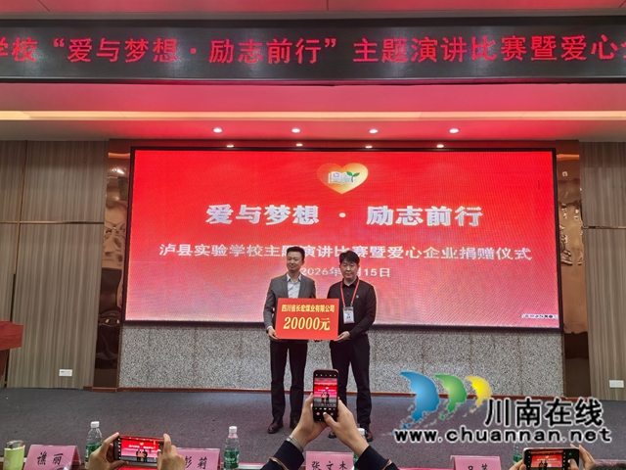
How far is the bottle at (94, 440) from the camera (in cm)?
208.7
